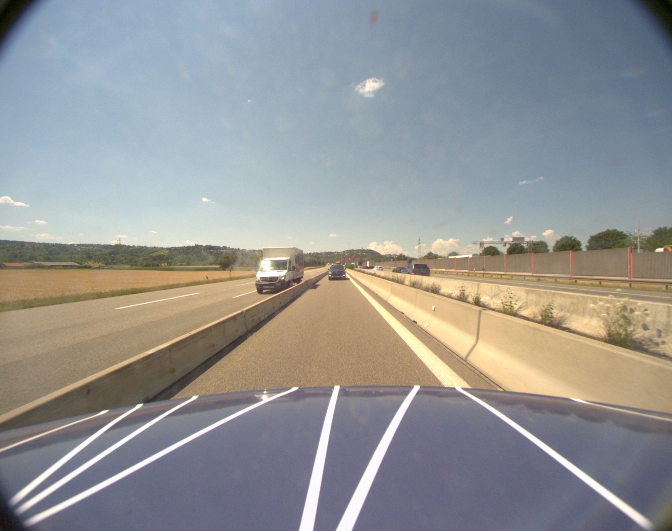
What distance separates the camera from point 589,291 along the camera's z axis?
16.3 meters

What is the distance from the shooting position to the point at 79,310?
10859mm

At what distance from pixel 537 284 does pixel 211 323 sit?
92.9 feet

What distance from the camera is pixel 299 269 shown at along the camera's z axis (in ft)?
59.7

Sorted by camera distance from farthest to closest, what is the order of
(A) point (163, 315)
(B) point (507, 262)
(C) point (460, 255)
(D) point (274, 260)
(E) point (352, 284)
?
(C) point (460, 255)
(B) point (507, 262)
(E) point (352, 284)
(D) point (274, 260)
(A) point (163, 315)

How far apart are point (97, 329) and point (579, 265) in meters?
43.9

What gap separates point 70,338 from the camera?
6323mm

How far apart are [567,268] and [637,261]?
7.24 m

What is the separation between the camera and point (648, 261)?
75.2 ft

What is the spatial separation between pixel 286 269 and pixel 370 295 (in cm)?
633

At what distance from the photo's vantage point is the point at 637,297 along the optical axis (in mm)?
13423

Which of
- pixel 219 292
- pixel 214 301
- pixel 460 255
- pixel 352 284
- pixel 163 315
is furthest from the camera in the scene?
pixel 460 255

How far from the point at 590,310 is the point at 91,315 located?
15.8 metres

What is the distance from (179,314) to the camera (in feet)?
30.3

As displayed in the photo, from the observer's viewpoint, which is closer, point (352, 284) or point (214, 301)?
point (214, 301)

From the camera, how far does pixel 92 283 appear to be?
43.6 m

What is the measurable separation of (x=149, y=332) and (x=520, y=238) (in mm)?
63401

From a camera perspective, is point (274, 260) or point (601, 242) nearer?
point (274, 260)

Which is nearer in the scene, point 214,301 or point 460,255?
point 214,301

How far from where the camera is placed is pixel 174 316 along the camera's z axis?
8748mm

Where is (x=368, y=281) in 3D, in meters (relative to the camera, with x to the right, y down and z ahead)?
(2.23, 0.93, 17.01)

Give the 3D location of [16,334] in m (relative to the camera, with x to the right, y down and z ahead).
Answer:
(-9.36, 1.93, 6.89)

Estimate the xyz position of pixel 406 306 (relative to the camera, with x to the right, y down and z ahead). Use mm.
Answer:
(2122, 1159, 7236)
